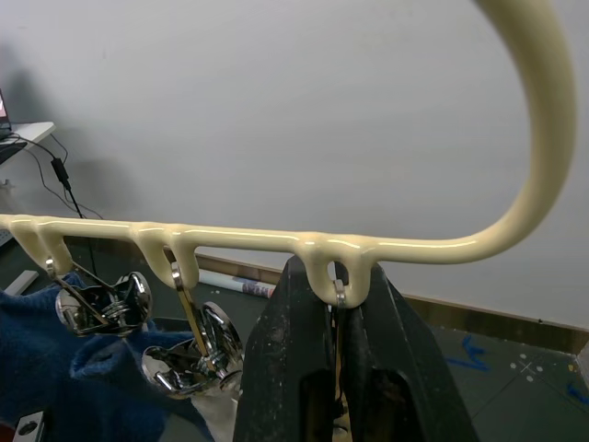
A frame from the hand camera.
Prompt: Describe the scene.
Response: A cream-coloured rail with small loops runs across the view, curving upward on the right, and shiny metal clips hang from it. Dark gripper fingers reach in from the bottom beside one of the loops. Behind are a plain pale wall, a dark floor and some blue fabric on the left.

Prompt: Check which of pixel column 23, row 140 and pixel column 317, row 310 is farther from the camera.
Response: pixel column 23, row 140

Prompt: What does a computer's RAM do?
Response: It temporarily holds the data and programs the computer is currently using.

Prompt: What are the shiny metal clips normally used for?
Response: They are normally used to grip clothes or fabric so they can hang.

Prompt: Taking depth into account, what's the distance between pixel column 409, row 308 and the end clip at column 339, row 296?
Response: about 0.6in

Prompt: depth from camera for the end clip at column 339, row 296
Response: about 2.9in

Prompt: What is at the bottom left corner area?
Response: It is a piece of dark blue, fuzzy-looking fabric.

Prompt: pixel column 347, row 425 further from lens than pixel column 363, row 51
Response: nope

